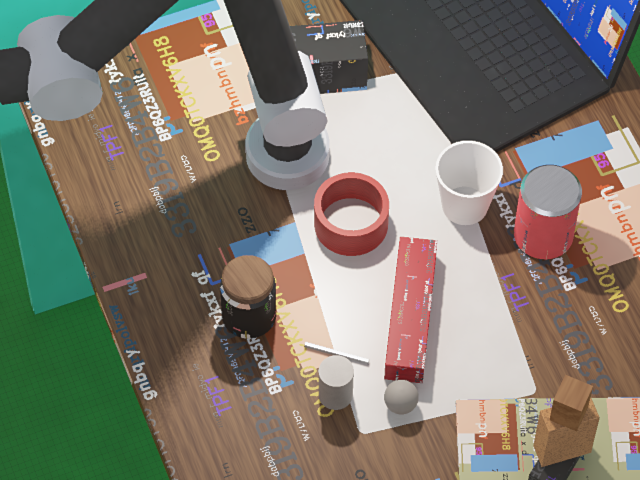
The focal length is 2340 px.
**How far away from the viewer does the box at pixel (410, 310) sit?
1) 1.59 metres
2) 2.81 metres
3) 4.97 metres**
2

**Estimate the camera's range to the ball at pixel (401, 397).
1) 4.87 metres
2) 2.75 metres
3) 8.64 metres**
2

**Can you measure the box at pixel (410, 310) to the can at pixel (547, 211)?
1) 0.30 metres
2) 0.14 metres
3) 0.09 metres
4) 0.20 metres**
4

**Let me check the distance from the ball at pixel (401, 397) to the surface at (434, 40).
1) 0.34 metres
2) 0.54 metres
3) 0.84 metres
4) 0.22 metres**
2

